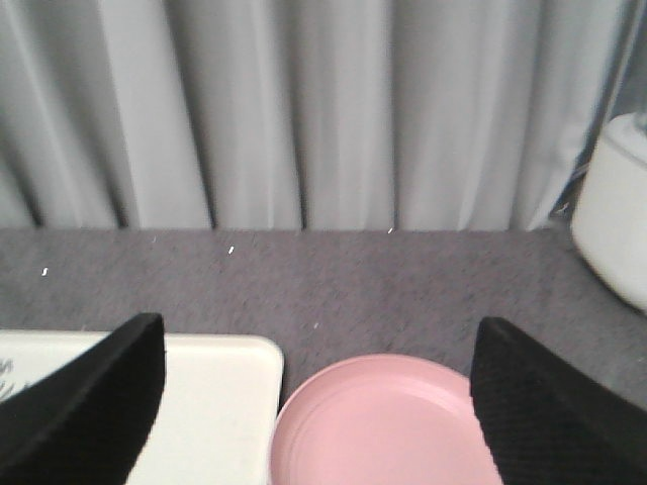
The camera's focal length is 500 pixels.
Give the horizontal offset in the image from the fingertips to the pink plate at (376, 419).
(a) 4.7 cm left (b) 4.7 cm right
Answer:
b
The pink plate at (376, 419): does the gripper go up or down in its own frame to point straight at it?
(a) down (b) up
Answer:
a
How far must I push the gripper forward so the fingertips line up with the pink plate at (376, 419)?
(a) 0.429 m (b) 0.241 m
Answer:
b
